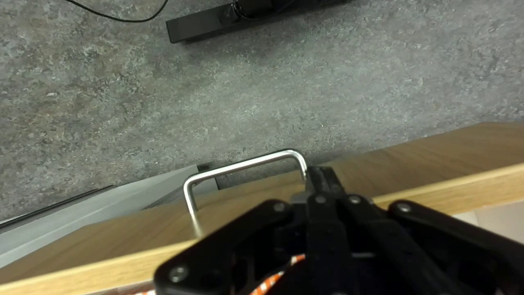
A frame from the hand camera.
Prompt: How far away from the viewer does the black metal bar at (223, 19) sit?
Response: About 94.7 cm.

